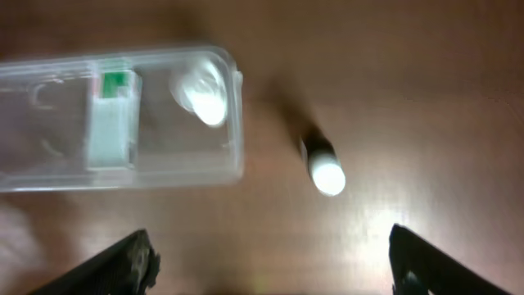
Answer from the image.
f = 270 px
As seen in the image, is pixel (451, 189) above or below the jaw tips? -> above
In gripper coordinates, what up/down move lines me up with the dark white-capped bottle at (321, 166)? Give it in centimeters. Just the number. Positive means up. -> -5.2
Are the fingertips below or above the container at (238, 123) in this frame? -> below
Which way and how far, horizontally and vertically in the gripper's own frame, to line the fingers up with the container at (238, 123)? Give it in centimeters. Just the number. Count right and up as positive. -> [-3.0, -4.9]
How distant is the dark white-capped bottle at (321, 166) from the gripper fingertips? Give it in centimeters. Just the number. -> 17.0
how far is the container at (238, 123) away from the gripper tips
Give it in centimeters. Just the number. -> 27.2
